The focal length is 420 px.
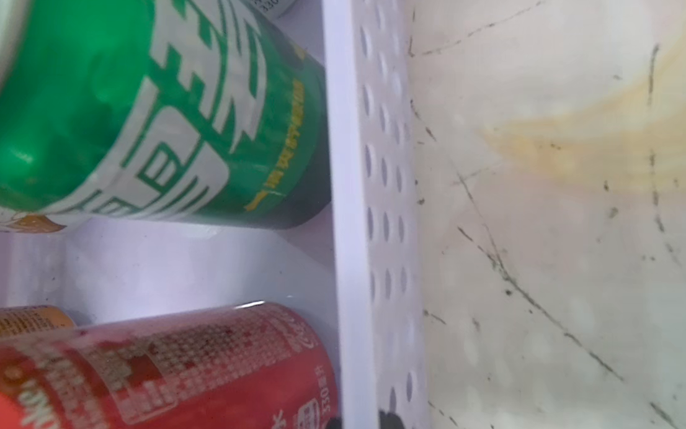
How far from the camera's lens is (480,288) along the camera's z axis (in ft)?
0.464

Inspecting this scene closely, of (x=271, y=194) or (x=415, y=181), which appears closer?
(x=271, y=194)

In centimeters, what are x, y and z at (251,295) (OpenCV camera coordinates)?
(-3.8, 3.1, 17.6)

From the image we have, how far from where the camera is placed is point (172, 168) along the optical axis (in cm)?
9.7

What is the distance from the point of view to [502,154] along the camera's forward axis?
0.468ft

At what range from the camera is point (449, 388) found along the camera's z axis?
14.2 cm

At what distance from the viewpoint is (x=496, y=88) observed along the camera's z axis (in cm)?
14.5

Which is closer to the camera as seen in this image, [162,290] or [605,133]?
[605,133]

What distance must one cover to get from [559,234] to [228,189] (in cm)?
10.4

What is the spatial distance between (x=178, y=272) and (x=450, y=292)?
12.3 centimetres

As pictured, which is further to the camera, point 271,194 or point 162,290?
point 162,290

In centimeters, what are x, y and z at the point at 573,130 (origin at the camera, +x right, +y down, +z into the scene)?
(7.6, -2.6, 13.4)

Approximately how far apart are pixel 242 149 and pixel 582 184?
0.348 ft

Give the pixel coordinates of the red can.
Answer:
(129, 417)

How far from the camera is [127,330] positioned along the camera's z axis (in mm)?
112

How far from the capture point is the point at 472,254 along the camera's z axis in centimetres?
14.3

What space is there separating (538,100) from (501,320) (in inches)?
2.78

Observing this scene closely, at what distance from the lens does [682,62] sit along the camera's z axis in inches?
4.84
